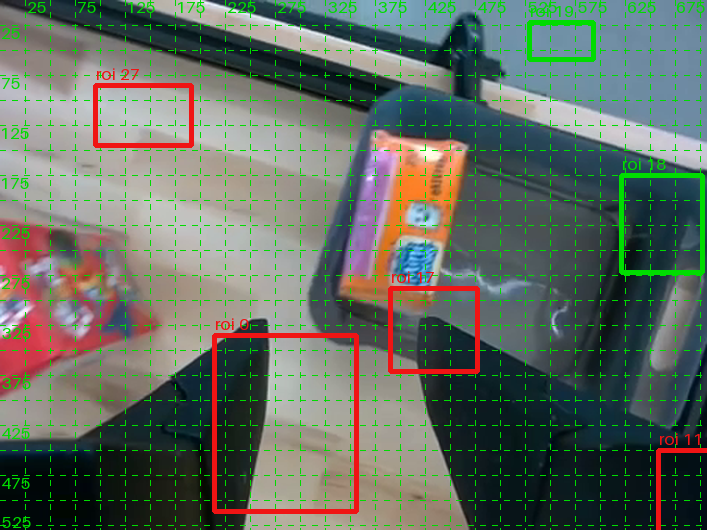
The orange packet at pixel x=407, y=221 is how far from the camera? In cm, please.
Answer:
19.6
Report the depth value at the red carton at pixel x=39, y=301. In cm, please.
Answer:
20.1
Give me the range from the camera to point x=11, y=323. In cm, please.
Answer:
19.2
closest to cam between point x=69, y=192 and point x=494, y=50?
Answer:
point x=69, y=192
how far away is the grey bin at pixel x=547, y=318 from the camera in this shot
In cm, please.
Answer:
33.8
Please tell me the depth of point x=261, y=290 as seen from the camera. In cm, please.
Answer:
32.7
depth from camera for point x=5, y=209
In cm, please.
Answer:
31.4
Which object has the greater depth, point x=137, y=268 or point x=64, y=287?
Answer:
point x=137, y=268
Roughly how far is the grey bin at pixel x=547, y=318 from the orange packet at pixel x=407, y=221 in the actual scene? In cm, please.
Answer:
18.7
